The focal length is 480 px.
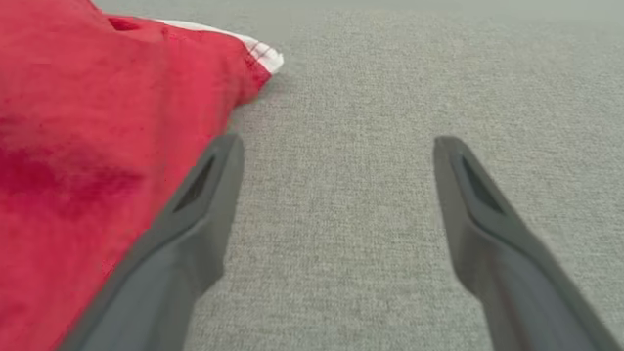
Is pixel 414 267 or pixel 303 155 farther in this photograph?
pixel 303 155

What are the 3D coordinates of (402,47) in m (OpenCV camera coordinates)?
(0.061, -0.086, 0.317)

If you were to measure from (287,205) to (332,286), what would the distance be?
0.041 m

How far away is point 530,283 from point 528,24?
35.5 centimetres

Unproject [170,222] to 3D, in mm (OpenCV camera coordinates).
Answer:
(-24, 8, 86)

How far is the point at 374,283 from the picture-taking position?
0.606 ft

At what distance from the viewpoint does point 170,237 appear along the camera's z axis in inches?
3.28

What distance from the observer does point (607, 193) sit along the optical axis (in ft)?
0.743

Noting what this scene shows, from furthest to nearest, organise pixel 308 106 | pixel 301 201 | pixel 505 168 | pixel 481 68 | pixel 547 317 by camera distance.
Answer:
1. pixel 481 68
2. pixel 308 106
3. pixel 505 168
4. pixel 301 201
5. pixel 547 317

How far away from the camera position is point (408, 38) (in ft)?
1.077

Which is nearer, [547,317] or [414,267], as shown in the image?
[547,317]

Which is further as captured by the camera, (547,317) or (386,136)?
(386,136)

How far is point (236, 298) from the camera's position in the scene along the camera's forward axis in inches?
7.00

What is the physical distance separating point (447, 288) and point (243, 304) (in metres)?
0.074

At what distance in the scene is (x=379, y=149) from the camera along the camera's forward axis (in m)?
0.235

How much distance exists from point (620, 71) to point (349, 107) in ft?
0.651

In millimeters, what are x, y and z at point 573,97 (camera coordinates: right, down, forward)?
(157, -46, 283)

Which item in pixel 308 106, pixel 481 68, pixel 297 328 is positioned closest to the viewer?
pixel 297 328

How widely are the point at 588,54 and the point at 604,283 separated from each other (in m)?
0.206

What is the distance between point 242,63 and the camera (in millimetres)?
240

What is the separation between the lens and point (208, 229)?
87 millimetres

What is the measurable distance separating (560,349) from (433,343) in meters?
0.112

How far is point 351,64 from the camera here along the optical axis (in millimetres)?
292
